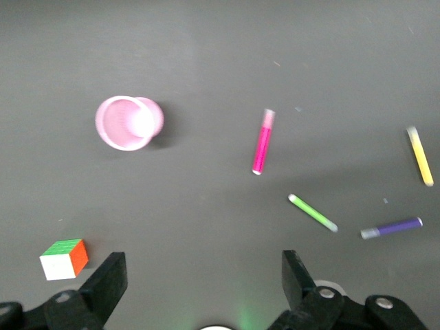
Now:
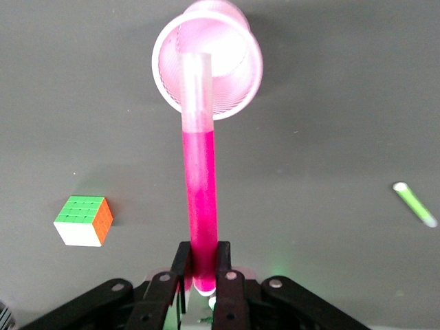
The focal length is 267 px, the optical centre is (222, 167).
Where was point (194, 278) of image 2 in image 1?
on the gripper
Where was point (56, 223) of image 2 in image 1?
[41, 256]
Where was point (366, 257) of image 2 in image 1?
hidden
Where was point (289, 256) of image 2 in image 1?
[237, 282]
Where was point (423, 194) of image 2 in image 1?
[314, 202]
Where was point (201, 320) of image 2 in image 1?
out of view
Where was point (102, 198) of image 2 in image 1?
[80, 239]
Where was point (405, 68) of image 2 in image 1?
[254, 117]
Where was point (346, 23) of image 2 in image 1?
[211, 99]
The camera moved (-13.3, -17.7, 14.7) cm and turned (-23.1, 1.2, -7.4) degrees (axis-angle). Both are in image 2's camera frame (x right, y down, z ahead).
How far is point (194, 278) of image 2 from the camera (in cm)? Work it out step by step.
Same point in image 1: it moves with the camera, so can't triangulate
Depth by eye ≈ 15.0 cm
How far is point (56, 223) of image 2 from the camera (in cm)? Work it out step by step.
Same point in image 1: (41, 256)
Lens distortion: small
Without the rotation = (41, 256) rotated by (23.1, -1.2, 7.4) degrees = (36, 122)
Parallax in y = 122 - 223 = -101 px
Pixels from centre = 122 - 167 = -45 px
Depth = (focal length × move down - pixels from centre × move ahead) / parallax = (267 × (-17.7) - (-45) × 14.7) / (-101) = (-4725.9 - (-661.5)) / (-101) = -4064.4 / (-101) = 40.2 cm
